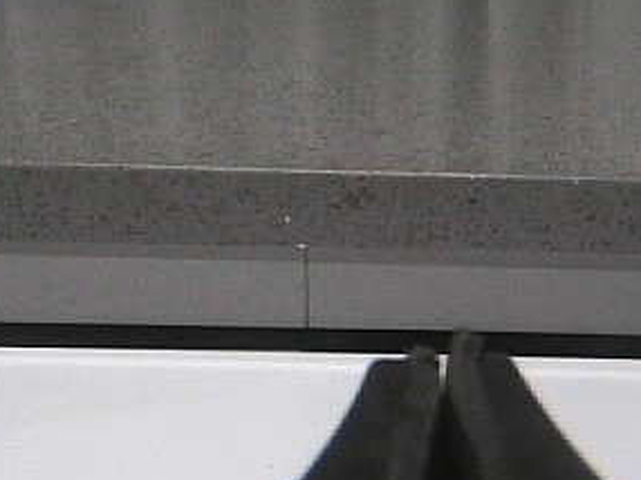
**Question:** Which is further into the scene, the surface at x=444, y=407 or the surface at x=90, y=382? Use a full sentence.
**Answer:** Between the surface at x=444, y=407 and the surface at x=90, y=382, the more distant from the lens is the surface at x=90, y=382.

**Question:** Is the gap between the camera and the surface at x=601, y=265 smaller than 240 mm? Answer yes or no.
**Answer:** no

**Question:** Find the depth of the surface at x=229, y=364. Use mm. Use a full sentence.
**Answer:** The distance from the camera to the surface at x=229, y=364 is 549 mm.

**Question:** Assess if the surface at x=243, y=279 is at a larger distance from the camera than the surface at x=469, y=449. Answer yes or no.
**Answer:** yes

**Question:** What is the true 3D distance from the surface at x=243, y=279 to the surface at x=444, y=407? Use mm. Use a full sentence.
**Answer:** The straight-line distance between the surface at x=243, y=279 and the surface at x=444, y=407 is 440 mm.

**Question:** Based on this photo, what's the distance between the surface at x=90, y=382 and the surface at x=601, y=265? Use mm. Use a full sentence.
**Answer:** The Euclidean distance from the surface at x=90, y=382 to the surface at x=601, y=265 measures 250 mm.

